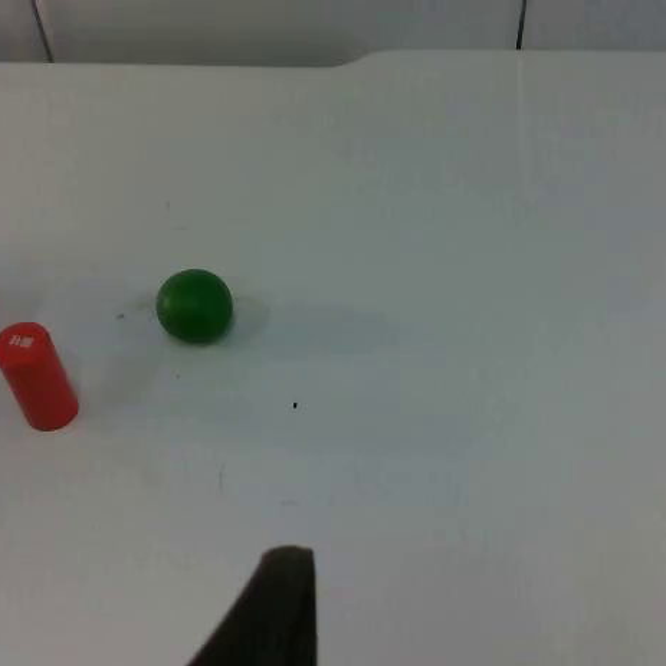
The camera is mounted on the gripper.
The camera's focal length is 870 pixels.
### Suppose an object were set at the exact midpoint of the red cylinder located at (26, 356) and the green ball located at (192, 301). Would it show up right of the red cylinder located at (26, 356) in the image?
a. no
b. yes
b.

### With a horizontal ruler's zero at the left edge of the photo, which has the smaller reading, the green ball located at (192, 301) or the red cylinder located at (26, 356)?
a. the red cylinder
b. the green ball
a.

